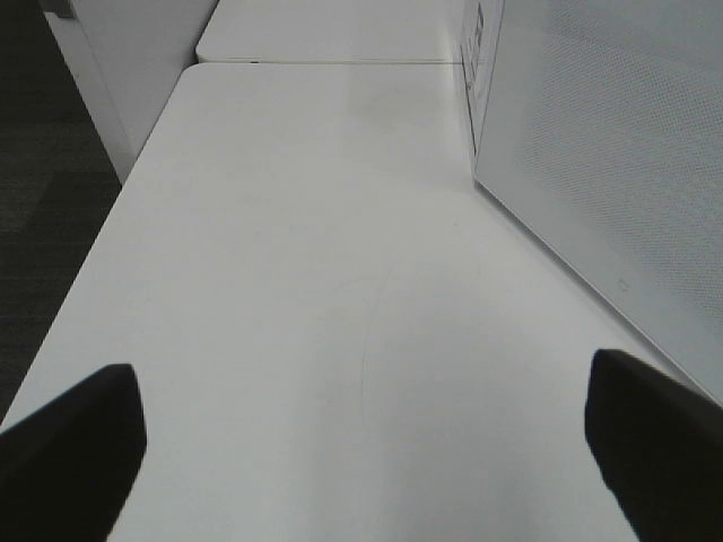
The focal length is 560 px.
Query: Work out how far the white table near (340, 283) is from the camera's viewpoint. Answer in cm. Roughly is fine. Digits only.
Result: 46
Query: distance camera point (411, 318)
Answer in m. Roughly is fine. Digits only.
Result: 0.44
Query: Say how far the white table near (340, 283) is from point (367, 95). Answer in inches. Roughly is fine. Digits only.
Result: 11
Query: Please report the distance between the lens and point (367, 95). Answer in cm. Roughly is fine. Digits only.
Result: 65
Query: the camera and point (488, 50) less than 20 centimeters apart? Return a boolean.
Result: False
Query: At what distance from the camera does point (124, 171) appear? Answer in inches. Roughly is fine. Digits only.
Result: 24
